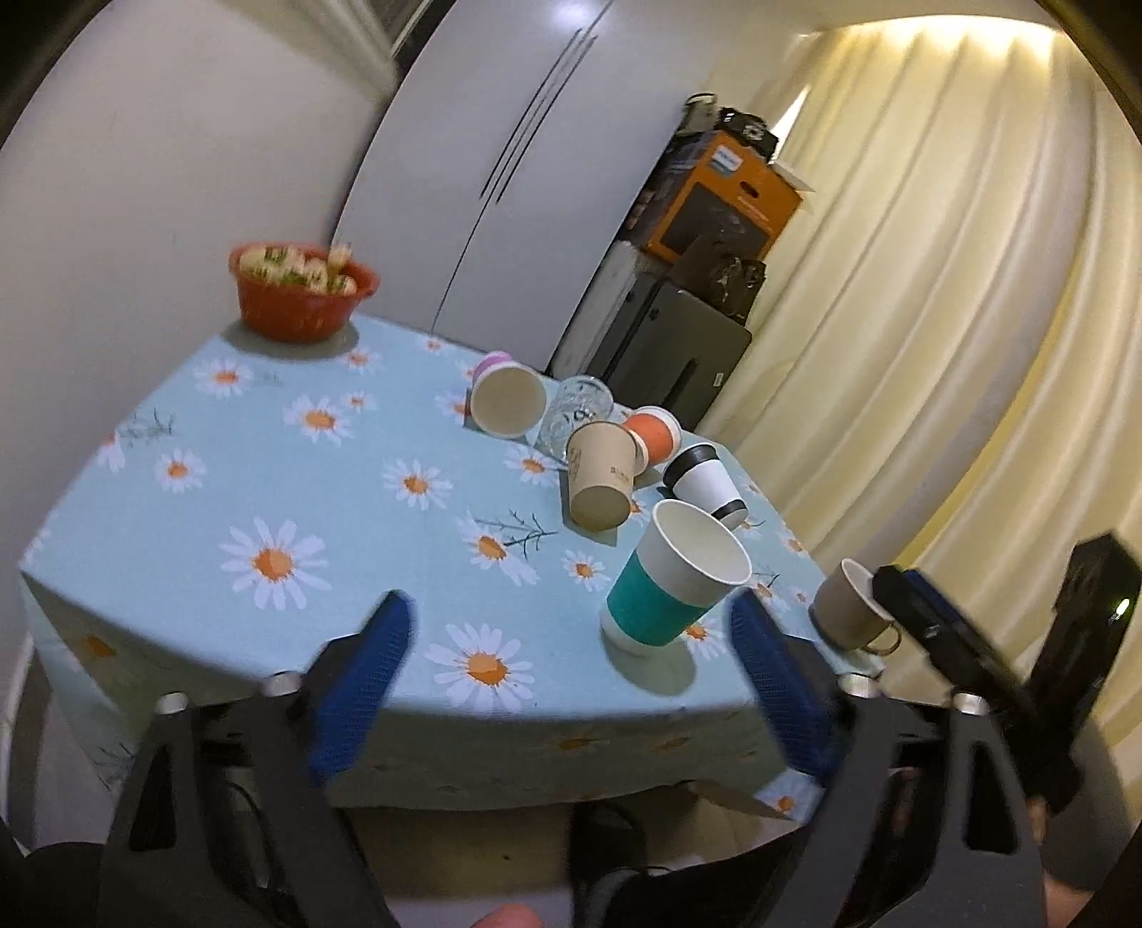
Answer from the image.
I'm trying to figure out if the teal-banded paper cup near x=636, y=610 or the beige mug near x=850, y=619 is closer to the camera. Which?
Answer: teal-banded paper cup
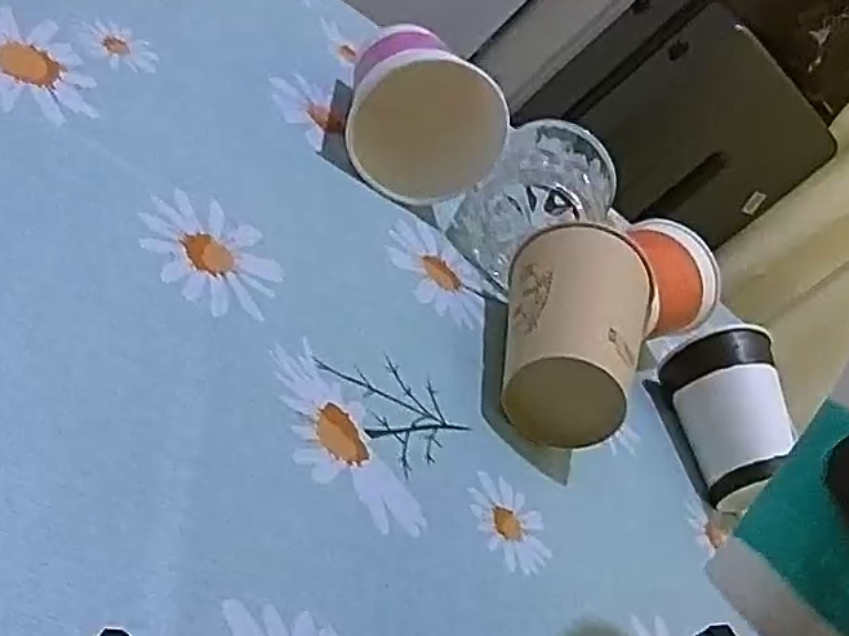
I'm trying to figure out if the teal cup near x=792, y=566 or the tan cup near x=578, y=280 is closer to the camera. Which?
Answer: teal cup
